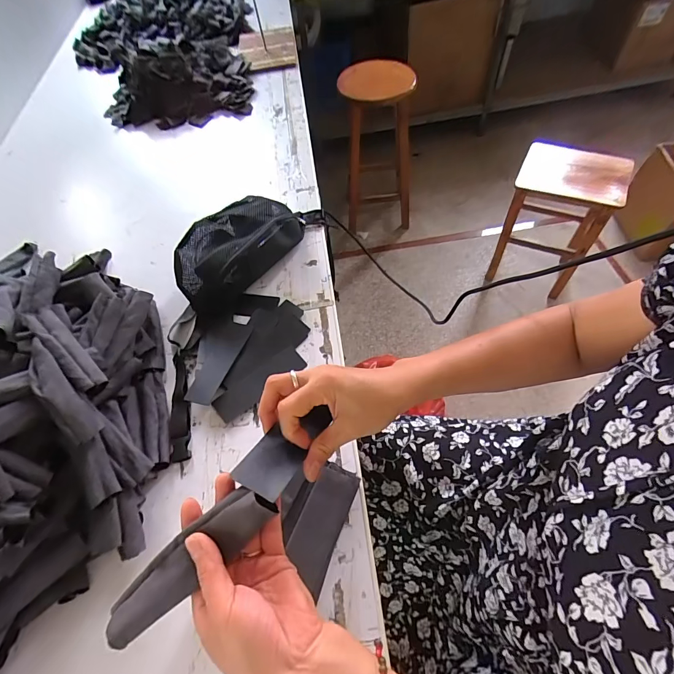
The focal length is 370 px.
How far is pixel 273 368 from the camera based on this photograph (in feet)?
1.923

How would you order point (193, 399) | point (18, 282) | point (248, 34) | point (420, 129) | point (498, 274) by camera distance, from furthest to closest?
1. point (420, 129)
2. point (498, 274)
3. point (248, 34)
4. point (18, 282)
5. point (193, 399)

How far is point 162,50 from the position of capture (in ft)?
3.107

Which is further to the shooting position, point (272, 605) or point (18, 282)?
point (18, 282)

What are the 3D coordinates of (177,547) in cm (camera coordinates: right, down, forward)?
(-12.6, 16.6, 29.2)

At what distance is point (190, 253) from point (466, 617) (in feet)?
2.224

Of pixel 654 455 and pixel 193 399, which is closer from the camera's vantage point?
pixel 654 455

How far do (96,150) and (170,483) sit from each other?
97.2cm

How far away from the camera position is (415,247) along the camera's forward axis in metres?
1.732

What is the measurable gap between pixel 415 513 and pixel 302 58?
6.198ft

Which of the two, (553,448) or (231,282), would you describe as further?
(231,282)

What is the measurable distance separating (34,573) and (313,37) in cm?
194.2

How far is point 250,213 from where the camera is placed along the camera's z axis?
2.152 ft

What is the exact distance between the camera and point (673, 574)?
19.6 cm

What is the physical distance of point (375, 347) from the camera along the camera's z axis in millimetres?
1494

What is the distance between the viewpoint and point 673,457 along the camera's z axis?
0.713 feet

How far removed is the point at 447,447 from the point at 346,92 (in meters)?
1.237

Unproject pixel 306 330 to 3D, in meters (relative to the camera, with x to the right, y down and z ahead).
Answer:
(-0.052, -0.011, 0.619)

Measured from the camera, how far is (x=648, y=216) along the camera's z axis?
5.108ft

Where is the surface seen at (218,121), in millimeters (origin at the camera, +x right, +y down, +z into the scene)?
(-315, -573, 986)

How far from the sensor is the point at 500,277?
162.3 cm

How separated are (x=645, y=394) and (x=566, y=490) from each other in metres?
0.090

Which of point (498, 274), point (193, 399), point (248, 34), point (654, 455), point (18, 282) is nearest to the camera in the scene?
point (654, 455)
